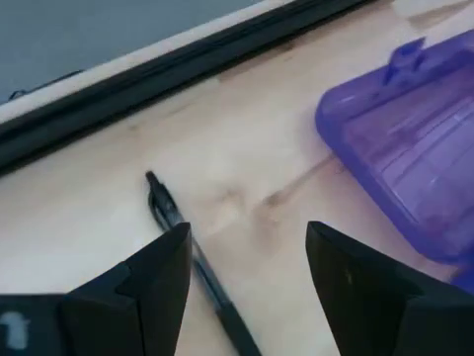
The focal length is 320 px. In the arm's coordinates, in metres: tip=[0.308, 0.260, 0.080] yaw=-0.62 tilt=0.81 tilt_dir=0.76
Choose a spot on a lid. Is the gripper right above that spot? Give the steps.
Lid: pixel (426, 124)
Where the gripper would land: (214, 274)
Offset right in the picture ≈ 0.171 m
Offset up in the picture ≈ 0.120 m
Picture right, in the arm's axes = (cos(yaw), sin(yaw)) = (cos(-0.62), sin(-0.62)) = (0.814, -0.581)
Picture up, in the arm's axes = (-sin(yaw), cos(yaw)) = (0.581, 0.814)
Move = offset right * picture right + offset up * picture up = 0.171 * (0.814, -0.581) + 0.120 * (0.581, 0.814) = (0.209, -0.002) m
Target = tip + move = (0.308, 0.260) + (0.209, -0.002) = (0.517, 0.258) m
Distance to move = sqrt(0.209^2 + (-0.002)^2) = 0.209 m
Lined up (within 0.02 m)? 0.209 >= 0.02, so no
